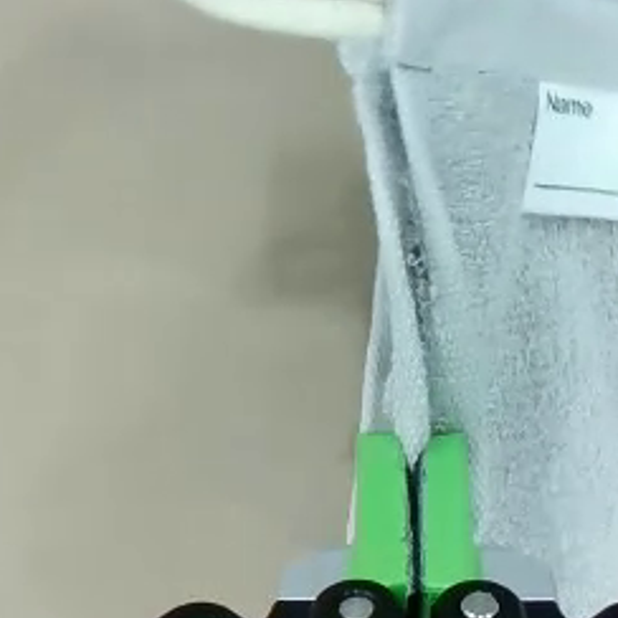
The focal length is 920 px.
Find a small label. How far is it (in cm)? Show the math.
Pixel: (593, 153)
Edges: (586, 218), (601, 93)
Span in pixels = sqrt((601 - 586)^2 + (218 - 93)^2) = 126 px
Actual span: about 2.4 cm
Distance from the camera = focal length * actual span / span in pixels = 920 * 2.4 / 126 = 17.5 cm
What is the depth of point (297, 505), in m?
0.21
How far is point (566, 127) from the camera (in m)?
0.17
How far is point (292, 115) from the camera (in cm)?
20.4
